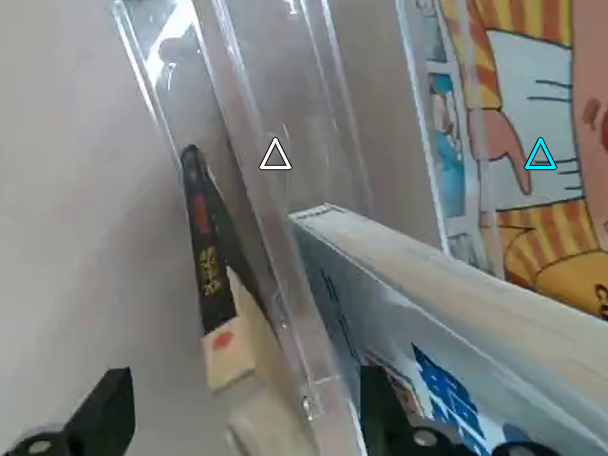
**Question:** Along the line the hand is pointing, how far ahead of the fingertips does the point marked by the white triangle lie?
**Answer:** 0.177 m more.

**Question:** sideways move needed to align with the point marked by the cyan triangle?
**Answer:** For the point marked by the cyan triangle: 0.075 m right.

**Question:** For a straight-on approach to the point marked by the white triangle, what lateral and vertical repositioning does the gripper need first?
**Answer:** The move is 0.007 m right and 0.070 m up.

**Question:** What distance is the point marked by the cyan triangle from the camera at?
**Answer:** It's 0.122 m away.

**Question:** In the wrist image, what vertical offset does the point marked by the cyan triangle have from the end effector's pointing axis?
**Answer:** Target offset 0.071 m up.

